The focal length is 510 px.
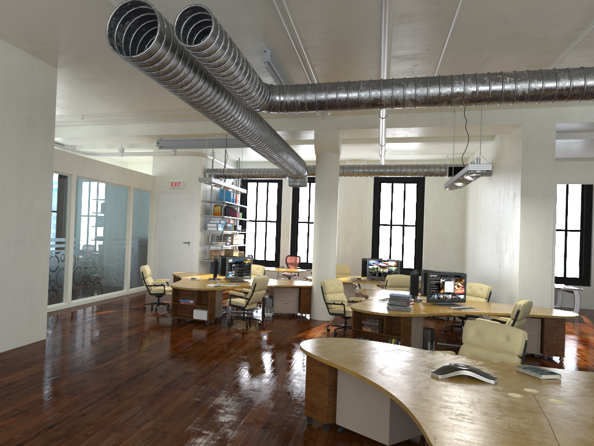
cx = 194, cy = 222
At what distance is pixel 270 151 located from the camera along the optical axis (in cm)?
948

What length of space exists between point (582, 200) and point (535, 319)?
9723mm

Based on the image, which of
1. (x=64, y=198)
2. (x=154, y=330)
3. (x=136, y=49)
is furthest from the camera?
(x=64, y=198)

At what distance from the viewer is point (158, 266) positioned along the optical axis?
52.1 feet

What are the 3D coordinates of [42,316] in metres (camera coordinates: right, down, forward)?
(-2.46, 1.51, 8.30)

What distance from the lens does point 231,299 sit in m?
10.3

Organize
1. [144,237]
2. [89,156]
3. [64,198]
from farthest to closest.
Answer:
1. [89,156]
2. [144,237]
3. [64,198]

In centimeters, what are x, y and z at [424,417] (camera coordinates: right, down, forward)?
(145, 123, 324)

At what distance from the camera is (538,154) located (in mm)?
9756

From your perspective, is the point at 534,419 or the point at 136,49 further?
the point at 136,49

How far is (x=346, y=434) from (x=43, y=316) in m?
5.24

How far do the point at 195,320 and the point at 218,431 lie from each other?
5.85 meters

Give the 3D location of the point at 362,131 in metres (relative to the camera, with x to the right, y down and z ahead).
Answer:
(3.63, -1.97, 11.11)

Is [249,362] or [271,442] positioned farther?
[249,362]

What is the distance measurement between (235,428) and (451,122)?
8.20 metres

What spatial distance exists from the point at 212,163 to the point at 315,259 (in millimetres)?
5527

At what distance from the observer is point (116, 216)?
13.9m

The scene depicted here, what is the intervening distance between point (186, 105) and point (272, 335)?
16.1 feet

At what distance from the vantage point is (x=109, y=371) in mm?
6662

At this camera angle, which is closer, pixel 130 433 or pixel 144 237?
pixel 130 433

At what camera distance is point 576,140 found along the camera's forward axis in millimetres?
11975

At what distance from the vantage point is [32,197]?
7.98 meters

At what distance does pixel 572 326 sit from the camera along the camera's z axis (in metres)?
11.9
